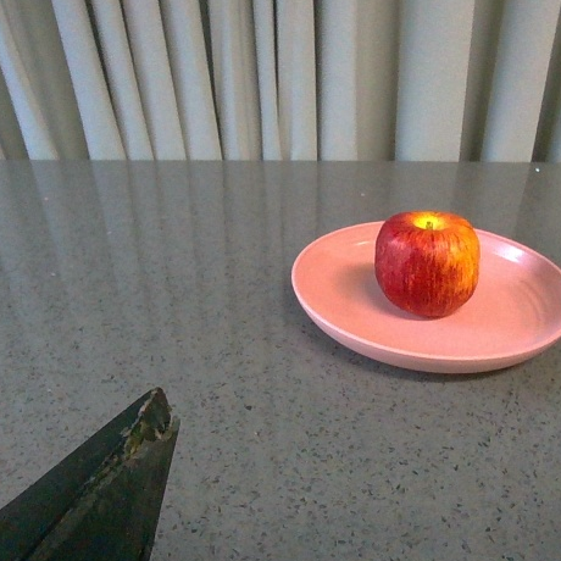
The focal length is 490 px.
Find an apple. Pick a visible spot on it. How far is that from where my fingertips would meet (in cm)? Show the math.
Where the fingertips would meet: pixel (364, 394), depth ~ 10.2 cm
Apple: pixel (426, 261), depth ~ 29.5 cm
Forward = object depth - fingertip depth = 29.5 - 10.2 = 19.3 cm
Right of the fingertips ~ 5.4 cm
Down from the fingertips ~ -4.0 cm
Straight-line distance = sqrt(forward**2 + right**2 + down**2) = sqrt(19.3**2 + 5.4**2 + (-4.0)**2) = 20.4 cm
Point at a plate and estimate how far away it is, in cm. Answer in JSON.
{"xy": [521, 309], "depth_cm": 33.7}
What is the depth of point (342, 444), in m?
0.239
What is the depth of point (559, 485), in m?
0.219
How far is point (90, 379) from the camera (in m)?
0.282
